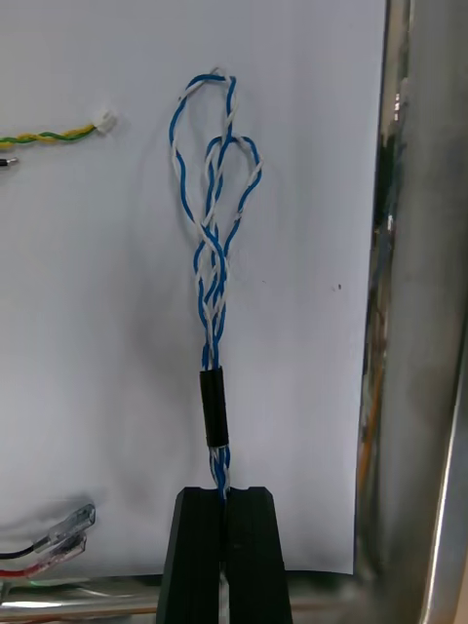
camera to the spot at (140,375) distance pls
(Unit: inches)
5.0 in from the camera.
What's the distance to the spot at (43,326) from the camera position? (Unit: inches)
4.7 in, roughly.
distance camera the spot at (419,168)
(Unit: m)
Roughly 0.102 m.
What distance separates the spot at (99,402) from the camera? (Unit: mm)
It's roughly 129 mm from the lens.
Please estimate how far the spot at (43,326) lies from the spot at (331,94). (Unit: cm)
10.8 cm
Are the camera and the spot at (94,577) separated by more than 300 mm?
no
